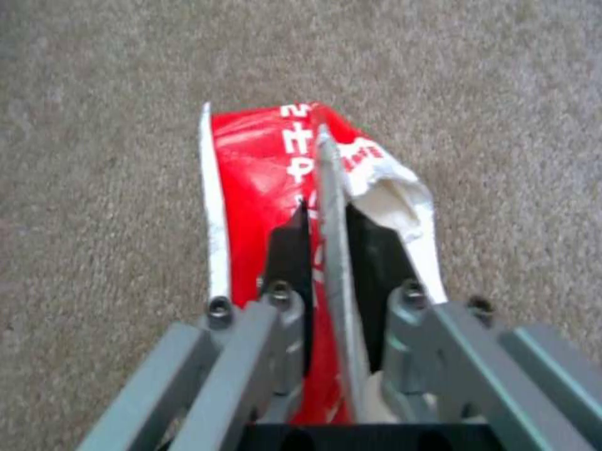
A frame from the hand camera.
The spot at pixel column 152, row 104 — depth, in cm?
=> About 17.7 centimeters.
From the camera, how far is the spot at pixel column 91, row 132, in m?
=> About 0.172 meters.
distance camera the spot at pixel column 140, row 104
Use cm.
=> About 17.7 centimeters.
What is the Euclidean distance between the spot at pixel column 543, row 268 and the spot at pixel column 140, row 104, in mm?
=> About 223 millimeters.
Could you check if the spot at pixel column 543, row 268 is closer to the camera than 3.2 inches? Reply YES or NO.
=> NO.
